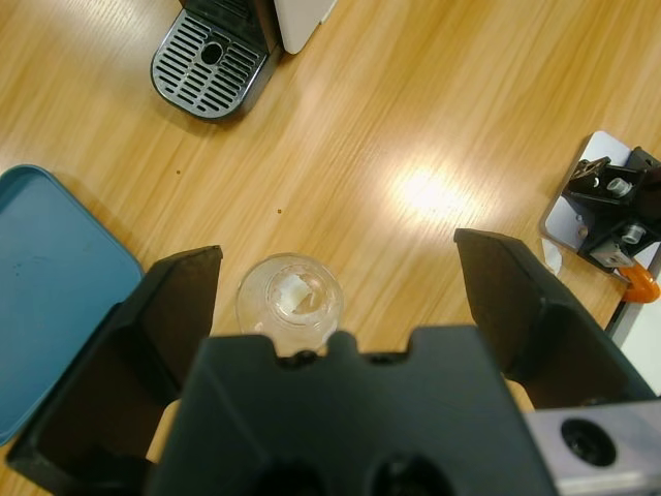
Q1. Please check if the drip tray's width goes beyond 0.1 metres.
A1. no

